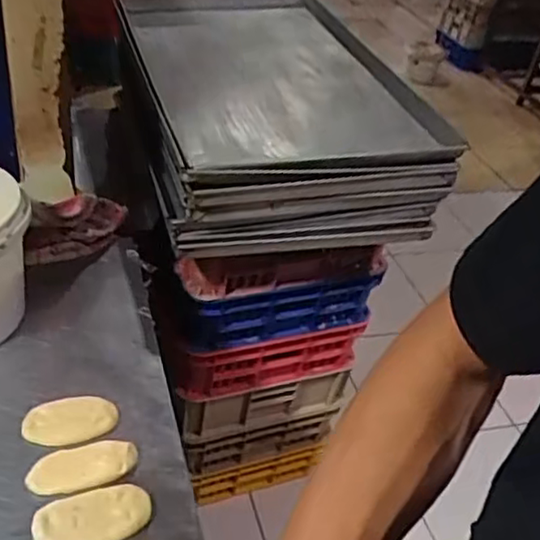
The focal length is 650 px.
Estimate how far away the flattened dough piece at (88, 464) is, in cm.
67.0
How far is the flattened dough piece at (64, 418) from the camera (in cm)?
71.5
